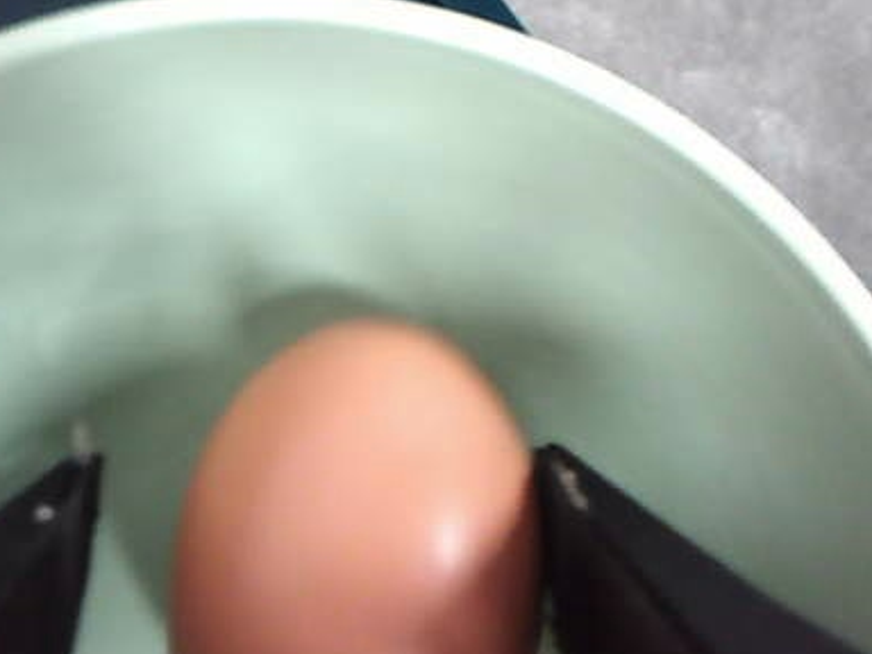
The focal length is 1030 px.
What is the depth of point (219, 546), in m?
0.110
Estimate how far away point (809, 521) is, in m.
0.120
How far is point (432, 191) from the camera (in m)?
0.130
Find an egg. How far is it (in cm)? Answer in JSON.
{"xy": [355, 575], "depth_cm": 10.4}
